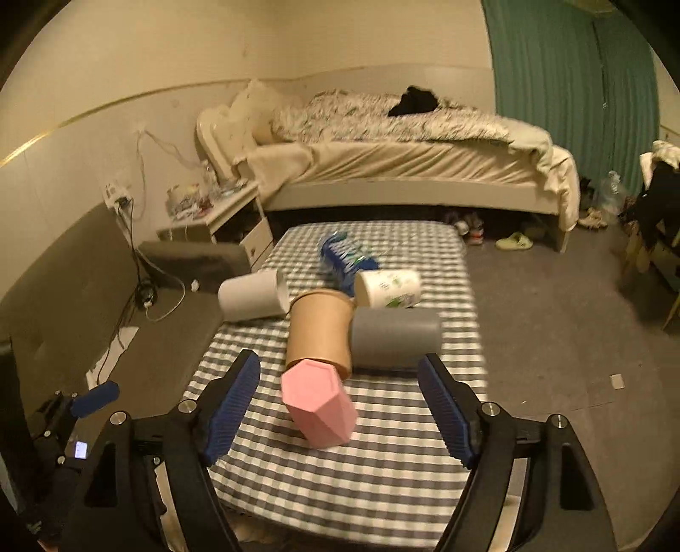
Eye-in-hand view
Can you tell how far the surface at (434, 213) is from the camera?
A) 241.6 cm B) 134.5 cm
B
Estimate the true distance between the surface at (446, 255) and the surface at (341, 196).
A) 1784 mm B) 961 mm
B
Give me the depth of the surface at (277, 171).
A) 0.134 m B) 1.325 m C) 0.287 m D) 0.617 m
B
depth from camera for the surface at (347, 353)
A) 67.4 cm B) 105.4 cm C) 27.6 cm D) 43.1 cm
C
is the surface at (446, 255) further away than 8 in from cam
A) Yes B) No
A
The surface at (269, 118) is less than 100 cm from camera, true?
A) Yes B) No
B
